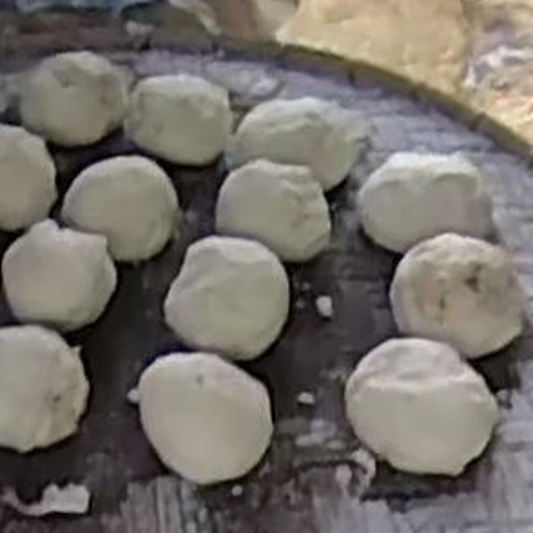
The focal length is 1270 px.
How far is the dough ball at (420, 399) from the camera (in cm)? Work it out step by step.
Edges: (344, 406), (498, 406)
Actual size ≈ 9.2 cm
Size in pixels = 498 - 344 = 154 px
Depth = focal length × actual size / size in pixels = 1270 × 9.2 / 154 = 75.9 cm
